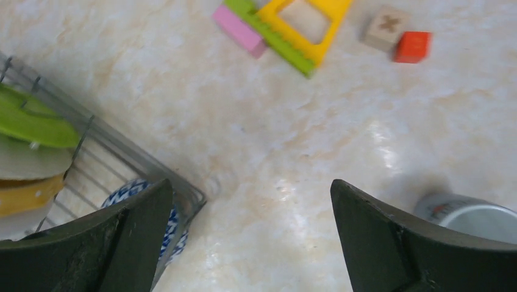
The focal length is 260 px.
Getting the dish rack at (112, 161) to the green block at (242, 12) means moving it which way on screen, right or left?
right

Quick question: does the lime green plate at (31, 123) need to move left to line up with the motionless gripper?
no

Using the green block at (242, 12) as the anchor, which vertical direction in the image is the lime green plate at (31, 123)? Answer up or down.
down

In the image, going from the dish rack at (112, 161) to the green block at (242, 12), is the direction up or down?
up

